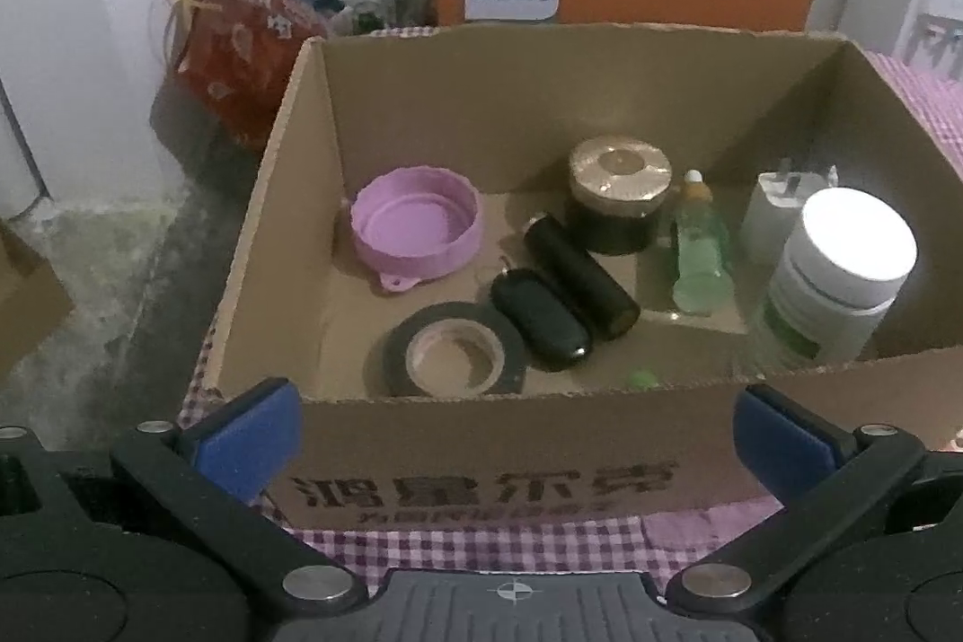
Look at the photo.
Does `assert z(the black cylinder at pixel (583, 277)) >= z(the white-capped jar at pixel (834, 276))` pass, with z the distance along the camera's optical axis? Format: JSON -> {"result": "yes"}
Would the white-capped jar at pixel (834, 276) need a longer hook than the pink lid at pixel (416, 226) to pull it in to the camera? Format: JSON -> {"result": "no"}
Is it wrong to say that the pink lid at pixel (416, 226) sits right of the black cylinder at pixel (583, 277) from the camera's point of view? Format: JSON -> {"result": "yes"}
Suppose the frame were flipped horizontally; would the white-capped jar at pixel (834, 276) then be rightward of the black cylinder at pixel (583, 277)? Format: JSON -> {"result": "no"}
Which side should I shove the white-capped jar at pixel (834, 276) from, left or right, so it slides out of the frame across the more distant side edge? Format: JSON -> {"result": "right"}
